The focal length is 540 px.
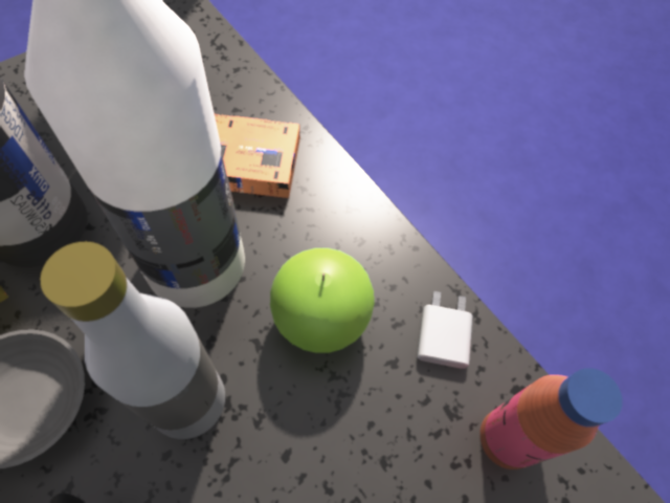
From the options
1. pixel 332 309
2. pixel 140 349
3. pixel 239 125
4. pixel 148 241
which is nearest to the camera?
pixel 140 349

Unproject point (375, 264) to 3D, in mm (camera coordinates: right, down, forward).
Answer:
(37, 12, 493)

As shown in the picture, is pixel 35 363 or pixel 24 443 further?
pixel 35 363

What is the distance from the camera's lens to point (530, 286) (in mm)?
1252

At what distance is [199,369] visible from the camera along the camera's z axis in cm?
33.2

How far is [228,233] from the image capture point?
16.14 inches

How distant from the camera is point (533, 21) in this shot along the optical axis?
1.683 meters

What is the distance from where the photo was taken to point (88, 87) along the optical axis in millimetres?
251

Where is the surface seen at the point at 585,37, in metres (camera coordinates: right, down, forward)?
(0.768, -0.656, 1.660)

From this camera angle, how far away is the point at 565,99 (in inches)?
60.41

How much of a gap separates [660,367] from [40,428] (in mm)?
1207

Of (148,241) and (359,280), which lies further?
(359,280)

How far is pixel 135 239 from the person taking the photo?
0.365 m

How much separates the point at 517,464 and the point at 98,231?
0.403m

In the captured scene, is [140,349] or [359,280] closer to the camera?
[140,349]

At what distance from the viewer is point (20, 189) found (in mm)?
402

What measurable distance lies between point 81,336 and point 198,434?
0.132 m

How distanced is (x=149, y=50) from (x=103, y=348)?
0.144m

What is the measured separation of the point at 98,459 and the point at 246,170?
0.884 feet

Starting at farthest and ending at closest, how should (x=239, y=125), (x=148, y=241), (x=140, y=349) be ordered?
1. (x=239, y=125)
2. (x=148, y=241)
3. (x=140, y=349)

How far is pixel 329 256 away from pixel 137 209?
14.7 cm

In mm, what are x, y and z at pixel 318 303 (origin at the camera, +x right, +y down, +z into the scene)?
(-12, 38, 393)

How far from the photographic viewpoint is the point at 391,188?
1.364m
